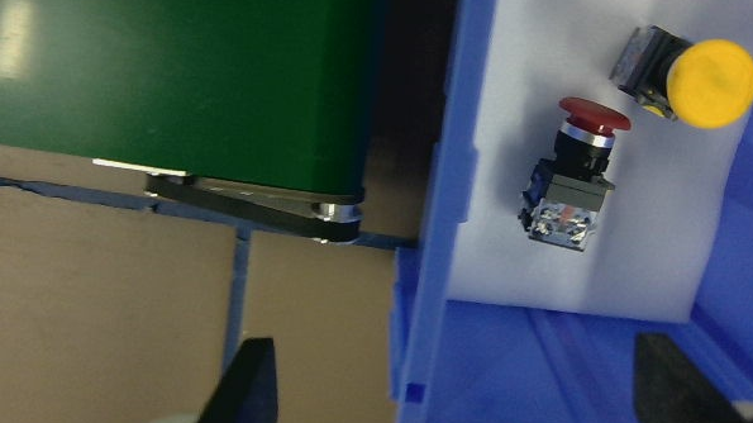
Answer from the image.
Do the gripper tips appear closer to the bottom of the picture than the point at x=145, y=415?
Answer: Nope.
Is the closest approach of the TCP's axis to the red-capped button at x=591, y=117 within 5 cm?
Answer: nope
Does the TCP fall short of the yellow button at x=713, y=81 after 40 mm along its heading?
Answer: yep
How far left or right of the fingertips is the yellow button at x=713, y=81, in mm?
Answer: 119 mm to the right to line up with the yellow button at x=713, y=81.
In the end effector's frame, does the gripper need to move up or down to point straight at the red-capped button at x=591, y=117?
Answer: In the gripper's own frame, pointing straight at the red-capped button at x=591, y=117 requires the gripper to move up.
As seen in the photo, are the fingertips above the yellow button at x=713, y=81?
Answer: Nope.
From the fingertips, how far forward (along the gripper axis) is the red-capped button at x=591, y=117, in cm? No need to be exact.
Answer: Something like 14 cm.
